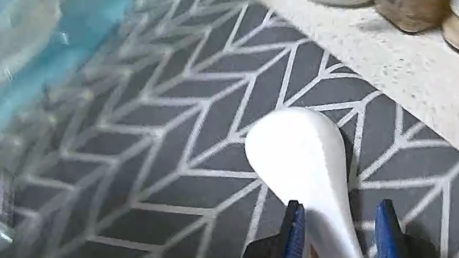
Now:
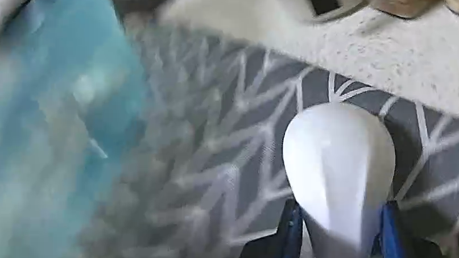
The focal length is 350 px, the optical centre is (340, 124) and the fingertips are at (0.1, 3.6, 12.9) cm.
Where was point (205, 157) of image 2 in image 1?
[176, 81]
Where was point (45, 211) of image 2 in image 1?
out of view
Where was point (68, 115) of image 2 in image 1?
out of view
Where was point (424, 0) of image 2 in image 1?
[426, 22]
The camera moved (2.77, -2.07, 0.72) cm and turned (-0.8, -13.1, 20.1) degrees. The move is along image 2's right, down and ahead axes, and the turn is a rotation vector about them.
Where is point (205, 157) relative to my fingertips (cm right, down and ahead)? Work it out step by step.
In image 1: (176, 81)
Lens distortion: too large to triangulate
Estimated depth ≈ 20.0 cm
Right of the camera ≈ -8.1 cm
Down from the camera ≈ 2.0 cm
Offset = (right, down, depth) − fingertips = (-8.1, 2.0, 20.0) − (0.1, 3.6, 12.9) = (-8.2, -1.6, 7.1) cm
Between the fingers? no
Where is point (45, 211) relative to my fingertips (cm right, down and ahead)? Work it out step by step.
In image 1: out of view, so can't triangulate
Estimated depth ≈ 20.2 cm
Right of the camera ≈ -23.9 cm
Down from the camera ≈ 7.1 cm
Offset = (right, down, depth) − fingertips = (-23.9, 7.1, 20.2) − (0.1, 3.6, 12.9) = (-24.0, 3.5, 7.3) cm
Between the fingers? no
